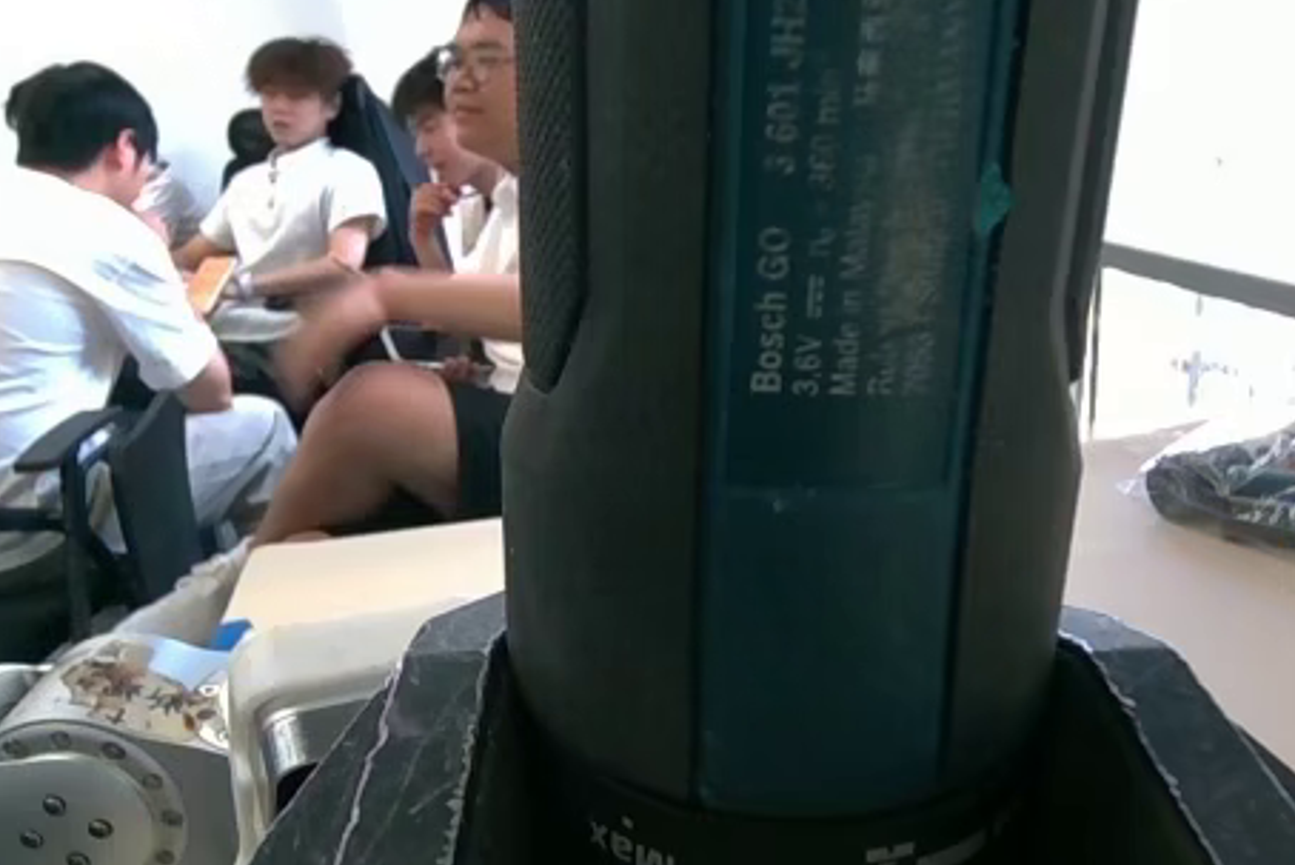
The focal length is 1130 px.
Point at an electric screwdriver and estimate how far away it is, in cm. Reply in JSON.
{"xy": [828, 44], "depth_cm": 5.6}
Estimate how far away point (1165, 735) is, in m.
0.066
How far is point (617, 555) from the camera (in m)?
0.065
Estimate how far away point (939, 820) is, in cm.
7.1
